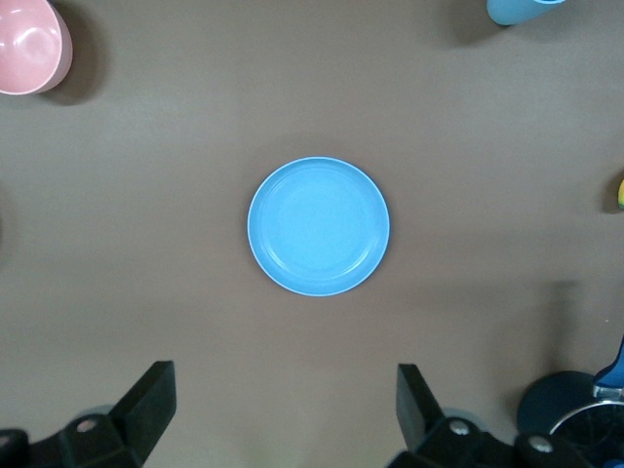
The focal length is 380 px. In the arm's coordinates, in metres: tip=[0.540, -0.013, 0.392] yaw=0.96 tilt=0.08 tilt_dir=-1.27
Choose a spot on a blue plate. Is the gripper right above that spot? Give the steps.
Blue plate: pixel (319, 219)
Spot straight below the gripper: (316, 230)
Error right in the image: about 0.004 m
Error up in the image: about 0.015 m
Image right, in the arm's axes = (cos(yaw), sin(yaw)) = (cos(0.96), sin(0.96)) = (0.574, 0.819)
Image up, in the arm's axes = (-sin(yaw), cos(yaw)) = (-0.819, 0.574)
Move = error right * image right + error up * image up = 0.004 * (0.574, 0.819) + 0.015 * (-0.819, 0.574) = (-0.010, 0.012) m
Target = tip + move = (0.540, -0.013) + (-0.010, 0.012) = (0.530, -0.001) m
Length of the move = sqrt((-0.010)^2 + 0.012^2) = 0.016 m
Lined up (within 0.02 m)? 0.016 < 0.02, so yes
